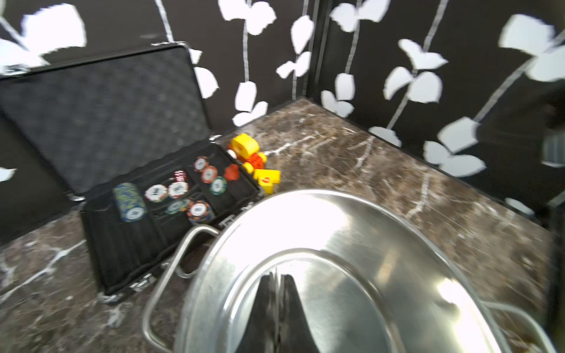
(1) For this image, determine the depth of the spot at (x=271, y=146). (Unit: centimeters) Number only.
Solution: 55.6
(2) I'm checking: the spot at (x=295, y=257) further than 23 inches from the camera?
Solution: No.
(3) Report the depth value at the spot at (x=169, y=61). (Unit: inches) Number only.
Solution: 15.3
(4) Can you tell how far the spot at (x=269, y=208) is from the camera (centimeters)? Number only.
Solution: 24.9
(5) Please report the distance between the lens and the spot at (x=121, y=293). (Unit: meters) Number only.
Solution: 0.284
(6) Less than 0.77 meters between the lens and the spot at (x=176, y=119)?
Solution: Yes.
